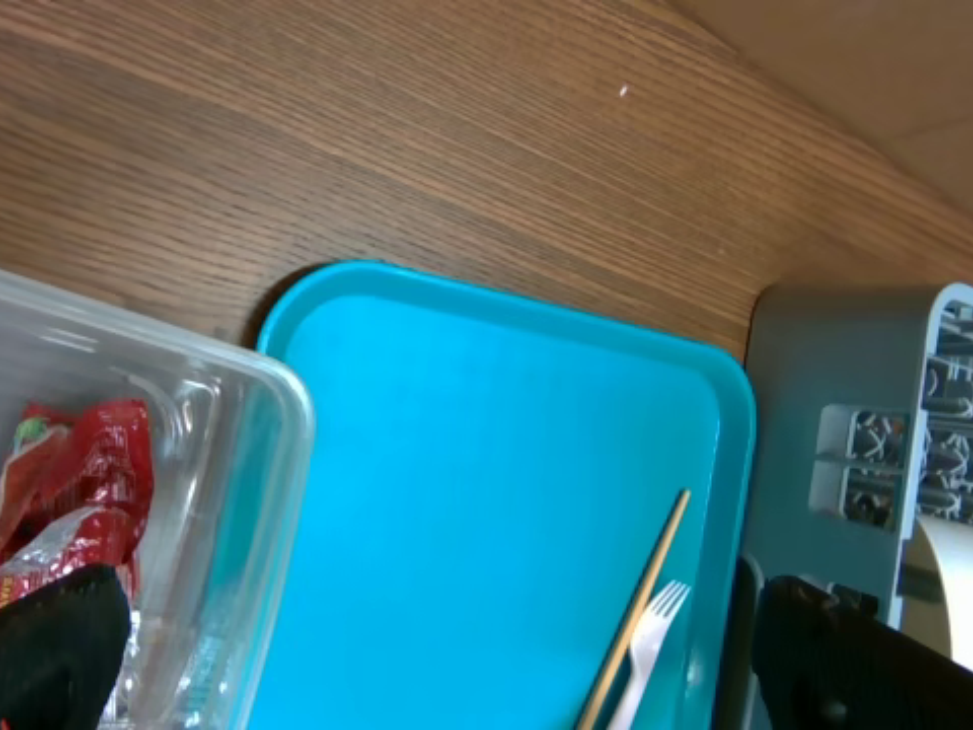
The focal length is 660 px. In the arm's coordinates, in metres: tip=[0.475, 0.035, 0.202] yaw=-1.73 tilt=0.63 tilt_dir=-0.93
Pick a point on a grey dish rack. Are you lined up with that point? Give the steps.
Grey dish rack: at (919, 384)
Spot straight below the gripper: (274, 477)
Gap right in the picture ≈ 0.323 m
Gap up in the picture ≈ 0.022 m
Picture right, in the arm's axes = (cos(yaw), sin(yaw)) = (cos(-1.73), sin(-1.73)) = (-0.159, -0.987)
Picture up, in the arm's axes = (-sin(yaw), cos(yaw)) = (0.987, -0.159)
Move = gap right * picture right + gap up * picture up = 0.323 * (-0.159, -0.987) + 0.022 * (0.987, -0.159) = (-0.030, -0.322) m
Target = tip + move = (0.475, 0.035) + (-0.030, -0.322) = (0.445, -0.287) m
Length of the move = sqrt((-0.030)^2 + (-0.322)^2) = 0.323 m
Lined up (within 0.02 m)? 0.323 >= 0.02, so no
